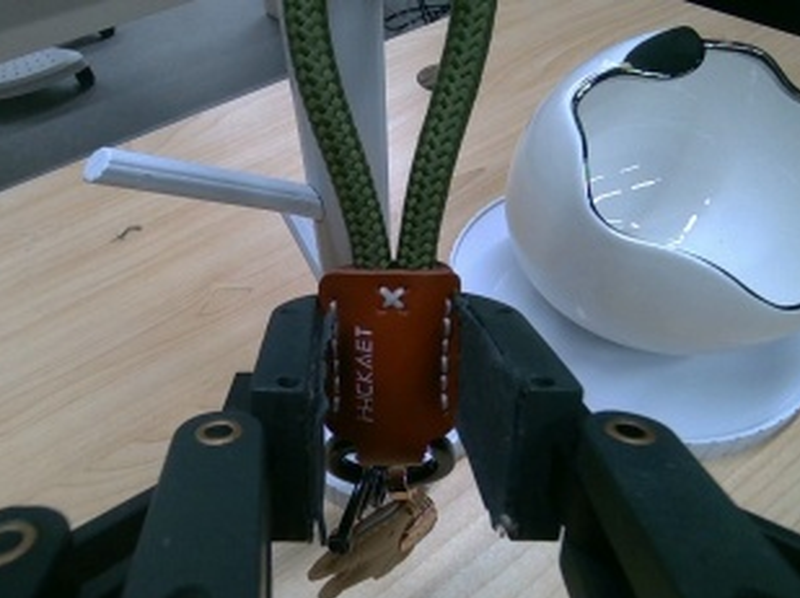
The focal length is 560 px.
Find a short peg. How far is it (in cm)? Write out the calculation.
Pixel: (200, 185)
Edges: (87, 162), (316, 201)
Span in pixels = sqrt((316 - 87)^2 + (201 - 162)^2) = 232 px
True span ≈ 4.9 cm
Depth = focal length * true span / span in pixels = 560 * 4.9 / 232 = 11.8 cm
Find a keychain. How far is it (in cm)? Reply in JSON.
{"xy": [389, 361], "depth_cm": 9.5}
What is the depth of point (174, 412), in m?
0.259
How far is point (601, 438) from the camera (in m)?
0.068
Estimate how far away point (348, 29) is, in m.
0.095
